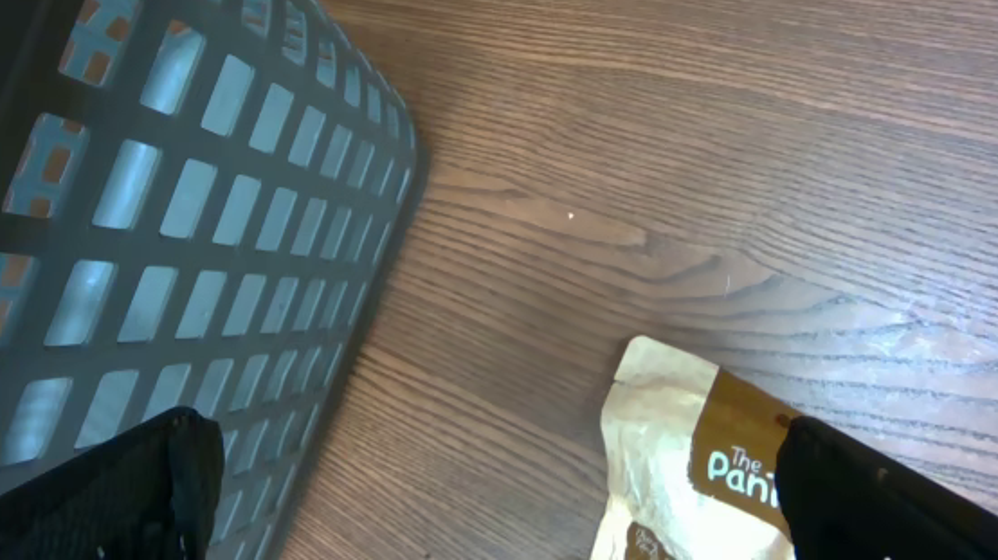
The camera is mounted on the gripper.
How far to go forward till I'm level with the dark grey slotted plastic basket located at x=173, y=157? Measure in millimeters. roughly 97 mm
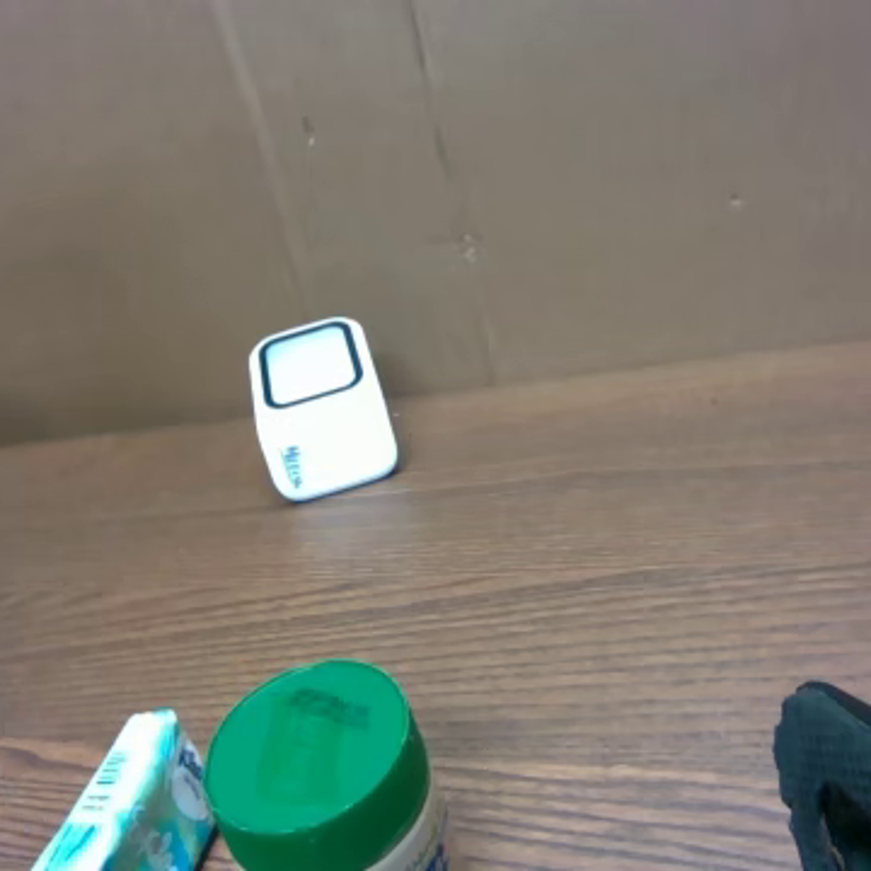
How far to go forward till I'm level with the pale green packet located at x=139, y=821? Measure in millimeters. roughly 121 mm
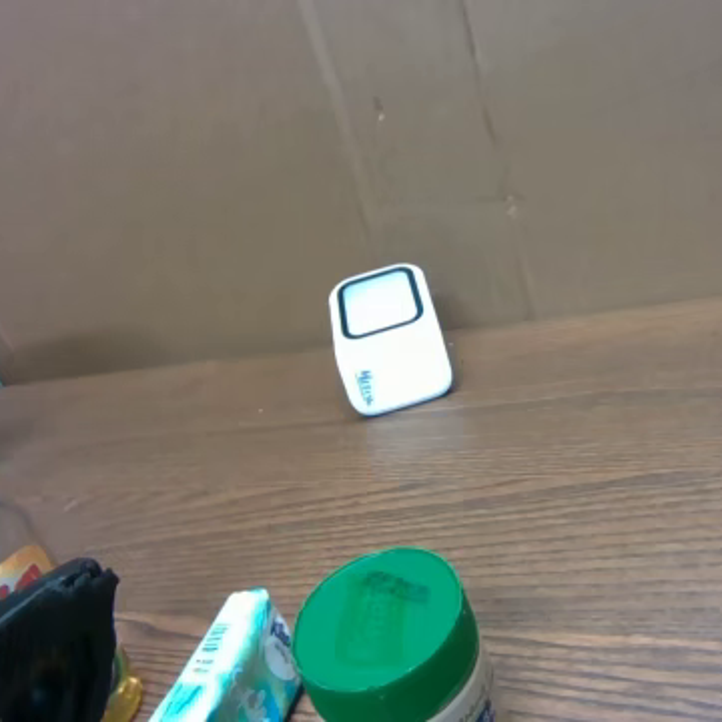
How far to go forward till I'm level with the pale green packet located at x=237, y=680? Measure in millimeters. roughly 121 mm
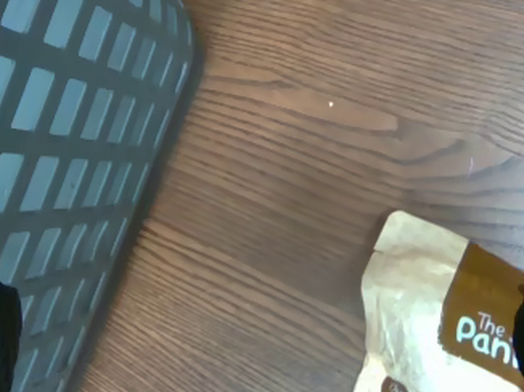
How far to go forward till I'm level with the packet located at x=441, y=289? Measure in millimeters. roughly 127 mm
